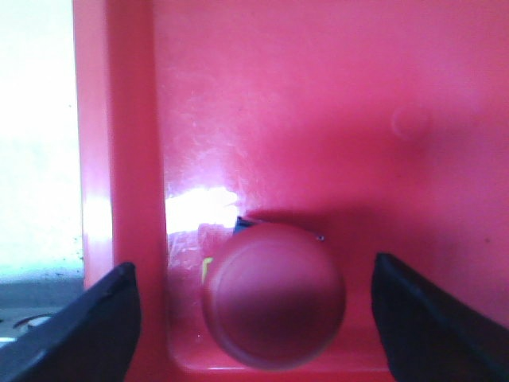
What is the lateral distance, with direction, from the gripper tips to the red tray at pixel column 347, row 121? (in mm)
40 mm right
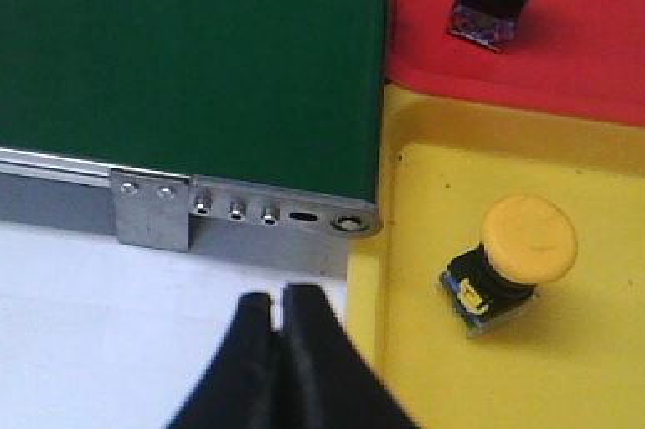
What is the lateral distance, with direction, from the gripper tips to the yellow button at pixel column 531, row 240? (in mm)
97 mm right
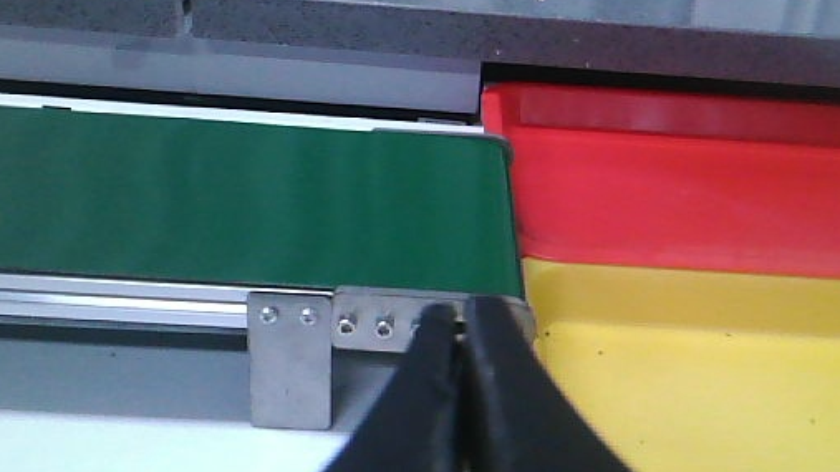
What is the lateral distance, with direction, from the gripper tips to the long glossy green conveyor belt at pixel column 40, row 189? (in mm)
194 mm left
